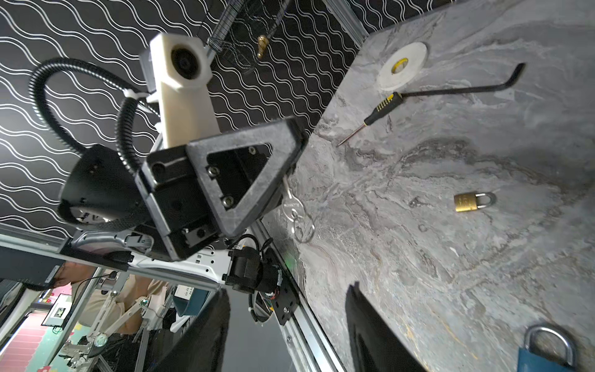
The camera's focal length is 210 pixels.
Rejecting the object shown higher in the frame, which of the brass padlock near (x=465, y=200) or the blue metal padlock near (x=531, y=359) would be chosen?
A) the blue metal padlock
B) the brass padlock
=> A) the blue metal padlock
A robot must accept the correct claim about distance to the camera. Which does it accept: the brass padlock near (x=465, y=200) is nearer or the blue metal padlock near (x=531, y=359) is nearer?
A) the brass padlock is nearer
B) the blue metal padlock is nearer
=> B) the blue metal padlock is nearer
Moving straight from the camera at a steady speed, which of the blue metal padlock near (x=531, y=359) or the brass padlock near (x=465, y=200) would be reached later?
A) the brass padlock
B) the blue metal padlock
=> A) the brass padlock
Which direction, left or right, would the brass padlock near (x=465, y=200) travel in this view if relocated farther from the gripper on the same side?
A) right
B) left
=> A) right
